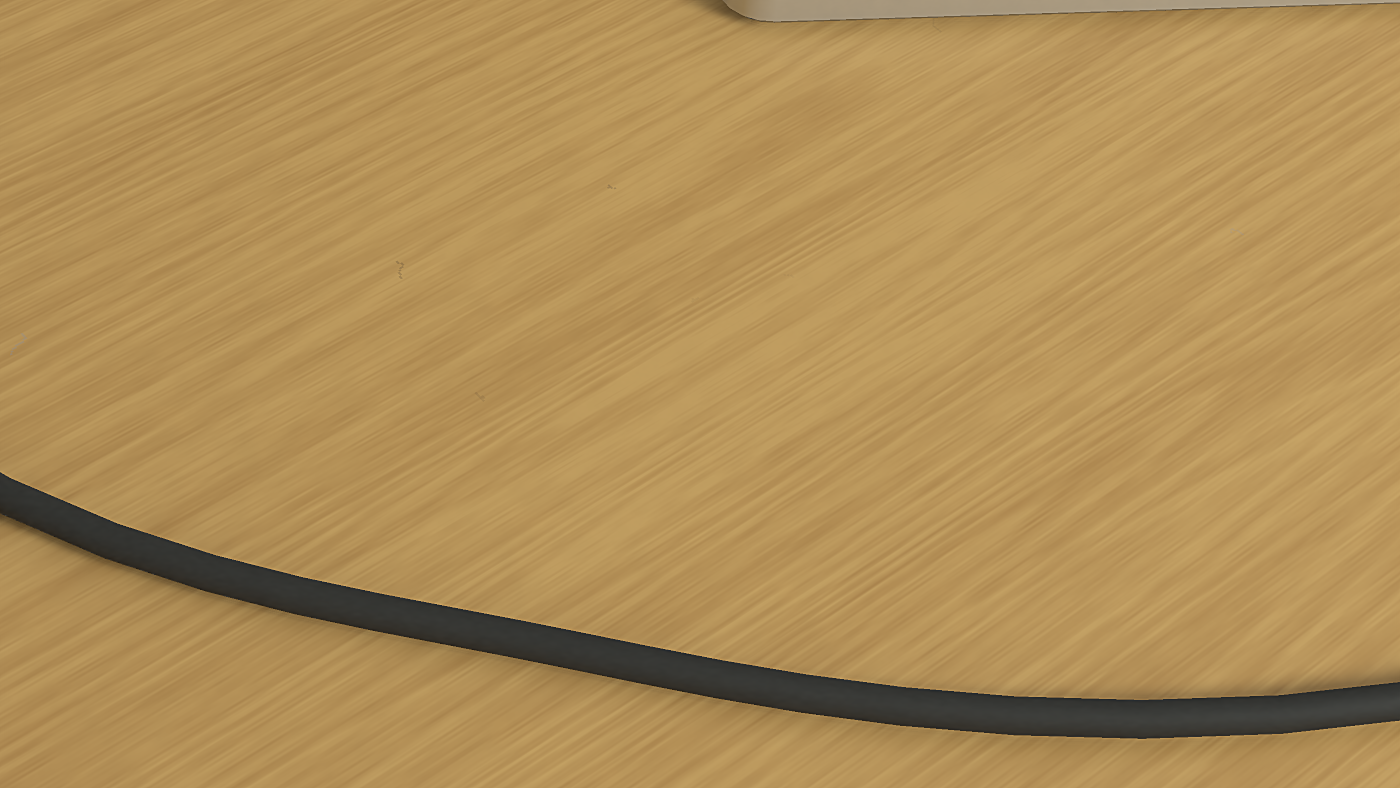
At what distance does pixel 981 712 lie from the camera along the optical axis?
1.016ft

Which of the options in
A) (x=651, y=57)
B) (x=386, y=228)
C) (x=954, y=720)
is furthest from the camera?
(x=651, y=57)

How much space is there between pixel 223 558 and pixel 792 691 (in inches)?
2.94

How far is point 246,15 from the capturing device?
1.300 ft

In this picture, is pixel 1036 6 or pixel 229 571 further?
pixel 1036 6

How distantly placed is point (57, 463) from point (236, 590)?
0.116ft

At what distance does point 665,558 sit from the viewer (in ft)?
1.08

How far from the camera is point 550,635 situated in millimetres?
314

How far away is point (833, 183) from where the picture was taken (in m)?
0.38

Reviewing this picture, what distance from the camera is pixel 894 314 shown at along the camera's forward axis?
0.36 metres

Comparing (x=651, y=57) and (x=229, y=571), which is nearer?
(x=229, y=571)

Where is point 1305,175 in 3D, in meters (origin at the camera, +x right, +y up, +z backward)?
(0.092, 0.033, -0.381)

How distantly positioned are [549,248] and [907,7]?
75 mm

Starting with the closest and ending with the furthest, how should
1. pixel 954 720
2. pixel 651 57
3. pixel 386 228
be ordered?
pixel 954 720, pixel 386 228, pixel 651 57

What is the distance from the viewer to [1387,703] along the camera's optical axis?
31.3 centimetres

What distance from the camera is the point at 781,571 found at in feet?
1.08

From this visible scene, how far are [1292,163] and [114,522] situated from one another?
0.18 meters

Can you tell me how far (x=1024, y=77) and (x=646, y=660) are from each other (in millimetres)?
129

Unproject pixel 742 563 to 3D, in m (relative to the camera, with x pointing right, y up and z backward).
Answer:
(0.006, -0.022, -0.329)

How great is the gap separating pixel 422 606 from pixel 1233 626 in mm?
104

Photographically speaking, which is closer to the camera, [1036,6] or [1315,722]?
[1315,722]

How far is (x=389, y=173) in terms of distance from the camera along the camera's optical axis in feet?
1.23

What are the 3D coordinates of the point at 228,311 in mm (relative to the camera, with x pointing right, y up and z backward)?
(-67, 12, -355)
